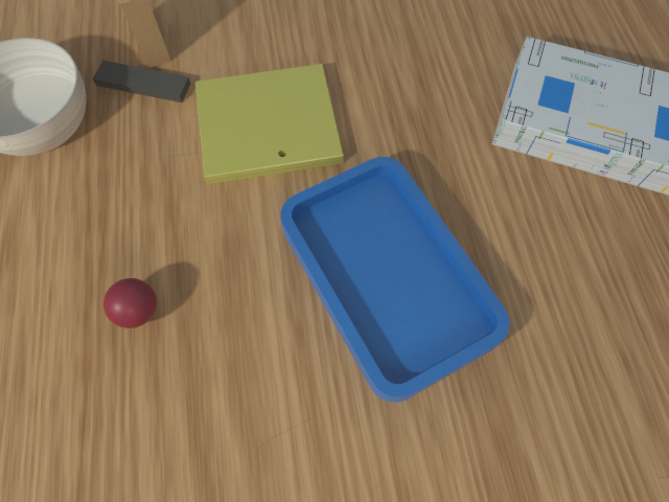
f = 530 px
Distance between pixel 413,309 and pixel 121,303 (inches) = 7 inches
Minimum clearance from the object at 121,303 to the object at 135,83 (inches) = 6 inches
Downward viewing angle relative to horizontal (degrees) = 65°
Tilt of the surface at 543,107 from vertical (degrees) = 90°
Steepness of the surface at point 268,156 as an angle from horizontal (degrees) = 0°
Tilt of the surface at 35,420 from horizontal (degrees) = 0°
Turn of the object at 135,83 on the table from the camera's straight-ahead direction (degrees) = 76°
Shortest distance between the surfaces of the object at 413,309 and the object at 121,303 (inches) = 3 inches
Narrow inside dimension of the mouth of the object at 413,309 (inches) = 3 inches
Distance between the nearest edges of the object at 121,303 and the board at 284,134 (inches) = 3 inches
